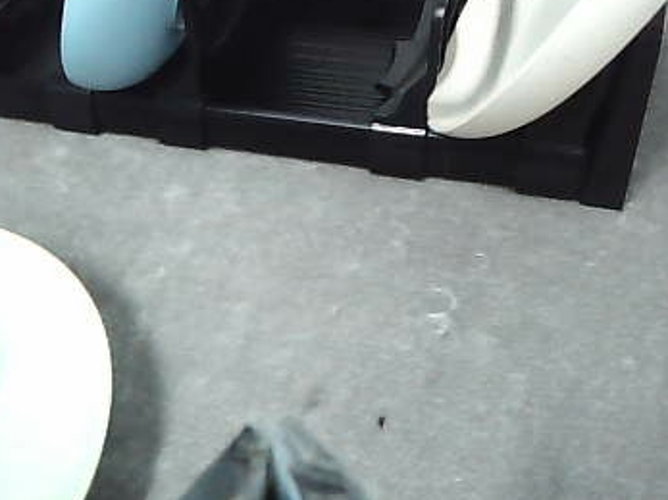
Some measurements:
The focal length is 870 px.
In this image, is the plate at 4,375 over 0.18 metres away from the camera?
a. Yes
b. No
a
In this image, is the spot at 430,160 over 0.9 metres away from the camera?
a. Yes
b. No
b
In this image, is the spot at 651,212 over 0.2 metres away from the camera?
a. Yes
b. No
a
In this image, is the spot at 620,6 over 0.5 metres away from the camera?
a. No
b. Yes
a
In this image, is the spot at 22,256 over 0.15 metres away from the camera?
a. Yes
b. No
a
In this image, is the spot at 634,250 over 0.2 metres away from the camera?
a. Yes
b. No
a
